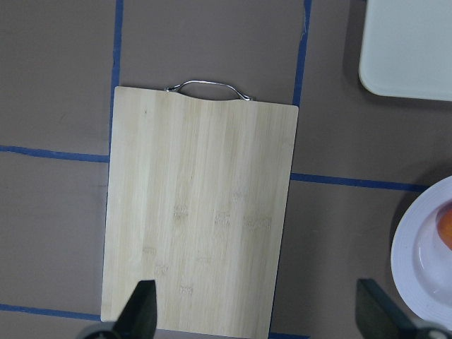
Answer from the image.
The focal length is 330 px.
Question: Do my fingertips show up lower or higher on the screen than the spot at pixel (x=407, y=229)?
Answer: lower

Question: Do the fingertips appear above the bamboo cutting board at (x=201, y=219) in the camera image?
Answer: no

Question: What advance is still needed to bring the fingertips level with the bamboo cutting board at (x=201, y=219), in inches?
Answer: 11.4 in

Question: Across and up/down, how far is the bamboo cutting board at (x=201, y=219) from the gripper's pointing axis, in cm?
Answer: left by 5.1 cm, down by 4.3 cm

